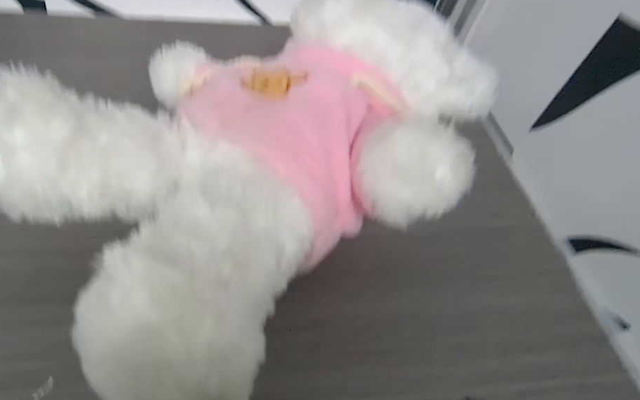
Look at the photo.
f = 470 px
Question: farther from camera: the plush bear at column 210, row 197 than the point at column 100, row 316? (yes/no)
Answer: yes

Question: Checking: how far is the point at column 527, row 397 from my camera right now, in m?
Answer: The depth is 0.291 meters.

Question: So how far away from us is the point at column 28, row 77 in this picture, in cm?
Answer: It's roughly 20.8 centimeters from the lens.

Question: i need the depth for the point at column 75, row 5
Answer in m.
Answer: I'd estimate 0.406 meters.

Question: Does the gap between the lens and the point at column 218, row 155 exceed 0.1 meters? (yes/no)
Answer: yes

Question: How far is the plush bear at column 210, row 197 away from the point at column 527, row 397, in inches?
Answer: Close to 8.3 inches.

